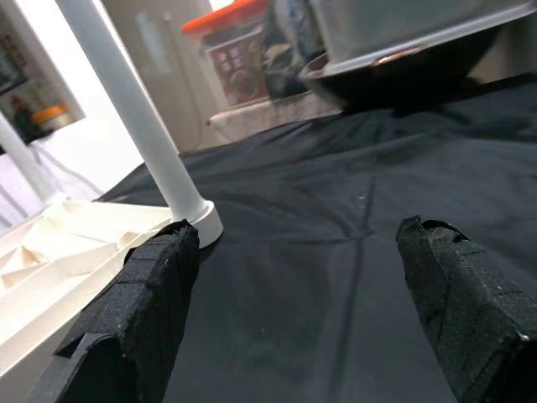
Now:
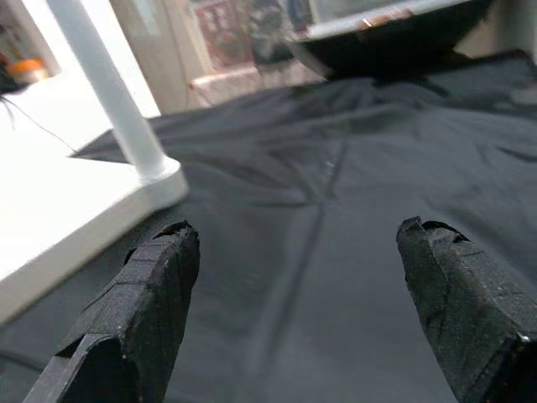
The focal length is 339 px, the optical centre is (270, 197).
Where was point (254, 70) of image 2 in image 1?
[269, 105]
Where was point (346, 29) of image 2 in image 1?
[360, 65]
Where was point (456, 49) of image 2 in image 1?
[468, 77]
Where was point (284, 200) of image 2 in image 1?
[321, 236]
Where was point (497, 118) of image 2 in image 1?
[524, 146]
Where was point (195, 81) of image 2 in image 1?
[212, 118]
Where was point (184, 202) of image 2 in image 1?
[219, 242]
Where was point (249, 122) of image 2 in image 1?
[273, 158]
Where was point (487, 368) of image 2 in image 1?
on the gripper
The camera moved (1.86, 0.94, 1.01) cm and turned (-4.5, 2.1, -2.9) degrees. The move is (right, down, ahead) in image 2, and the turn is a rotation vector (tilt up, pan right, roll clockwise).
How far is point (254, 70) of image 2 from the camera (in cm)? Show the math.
Same point in image 1: (269, 105)
Lens distortion: small
With the camera's turn undone = (269, 105) rotated by (4.5, -2.1, 2.9) degrees = (262, 75)
Parallax in x = 262 - 254 = 8 px, too small to triangulate
Estimated depth ≈ 90.9 cm
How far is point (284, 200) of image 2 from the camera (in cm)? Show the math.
Same point in image 1: (321, 236)
Lens distortion: small
With the camera's turn undone = (321, 236) rotated by (4.5, -2.1, 2.9) degrees = (307, 211)
Parallax in x = 307 - 284 = 23 px
Pixels from centre = 307 - 270 = 37 px
Depth = (focal length · move right - pixels from centre · move ahead) / parallax = (339 · 1.86 - 37 · 1.01) / 23 = (630.54 - 37.37) / 23 = 593.17 / 23 = 25.8 cm
